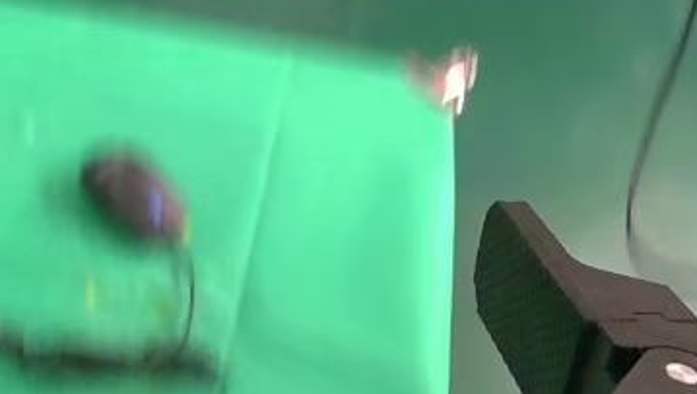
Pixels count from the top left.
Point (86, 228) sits 24.6 inches from the camera.
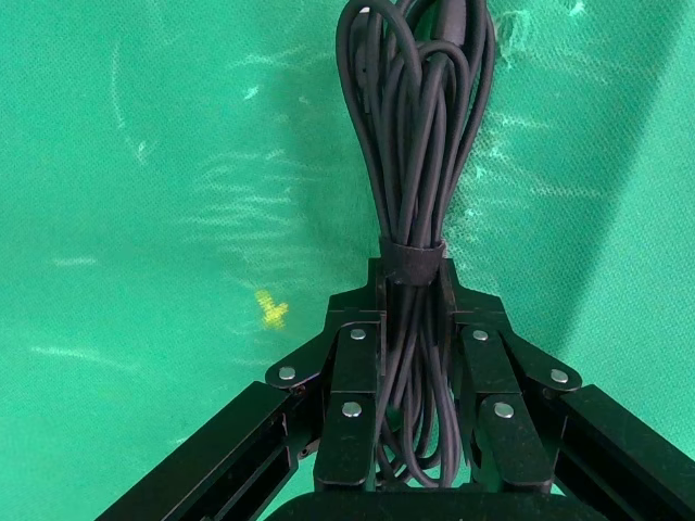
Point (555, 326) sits 6.5 inches from the camera.
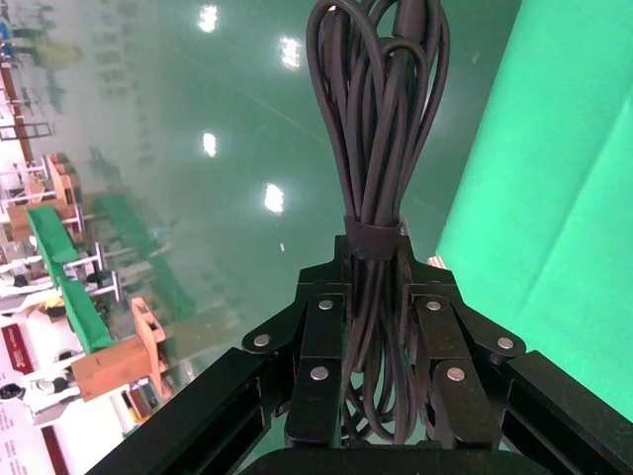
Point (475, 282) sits 17.7 inches from the camera.
